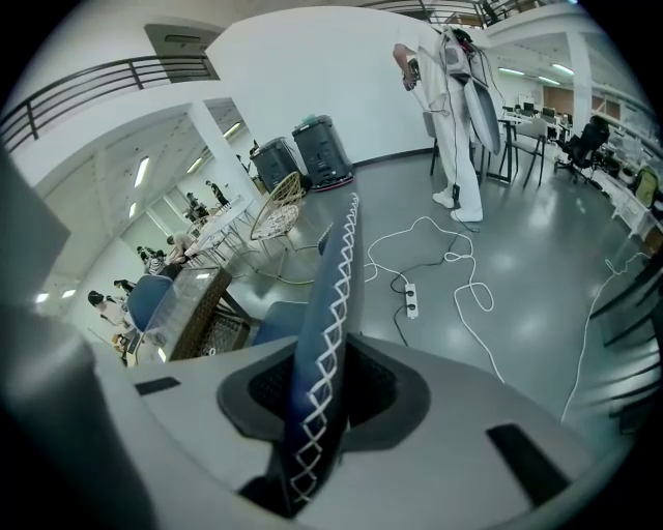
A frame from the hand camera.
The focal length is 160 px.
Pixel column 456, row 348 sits 59.6 cm from the camera.
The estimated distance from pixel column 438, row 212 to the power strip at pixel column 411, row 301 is 94.6 cm.
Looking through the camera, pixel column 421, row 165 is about 201.9 cm away.
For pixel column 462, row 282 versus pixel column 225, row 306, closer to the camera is pixel column 462, row 282.
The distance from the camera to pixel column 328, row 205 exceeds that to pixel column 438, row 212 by 84.6 cm.
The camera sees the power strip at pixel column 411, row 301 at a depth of 83.8 cm.
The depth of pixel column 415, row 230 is 120.6 cm.
